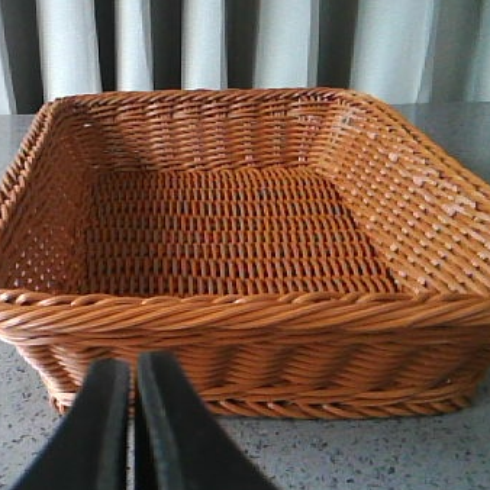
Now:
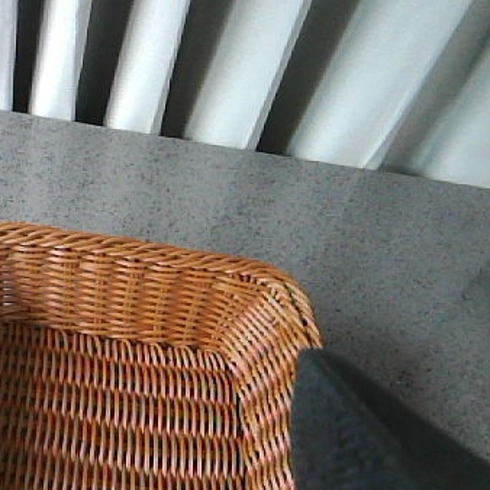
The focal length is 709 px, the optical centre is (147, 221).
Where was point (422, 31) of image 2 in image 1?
out of view
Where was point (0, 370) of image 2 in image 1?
[125, 198]
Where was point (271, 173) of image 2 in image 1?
hidden
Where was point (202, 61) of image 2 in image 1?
[248, 34]
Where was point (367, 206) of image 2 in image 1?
[425, 114]
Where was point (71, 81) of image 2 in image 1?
[146, 73]
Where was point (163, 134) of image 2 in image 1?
hidden
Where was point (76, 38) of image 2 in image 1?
[143, 30]
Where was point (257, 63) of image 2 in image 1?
[293, 19]
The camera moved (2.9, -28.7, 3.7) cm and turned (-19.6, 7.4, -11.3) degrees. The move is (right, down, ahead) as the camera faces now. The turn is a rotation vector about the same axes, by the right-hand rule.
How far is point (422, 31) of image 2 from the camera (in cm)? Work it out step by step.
Same point in image 1: out of view, so can't triangulate
Estimated depth ≈ 58.1 cm
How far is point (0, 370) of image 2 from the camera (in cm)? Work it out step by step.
Same point in image 1: (125, 198)
Lens distortion: small
With the camera's turn undone = (125, 198) rotated by (19.6, -7.4, 11.3) degrees = (58, -72)
Disparity in y = -72 − 370 = -442 px
Pixels from centre = -72 − 221 = -293 px
Depth = (focal length × move down − pixels from centre × move ahead) ÷ disparity = (709 × (-28.7) − (-293) × 3.7) ÷ (-442) = (-20348.3 − (-1084.1)) ÷ (-442) = -19264.2 ÷ (-442) = 43.6 cm
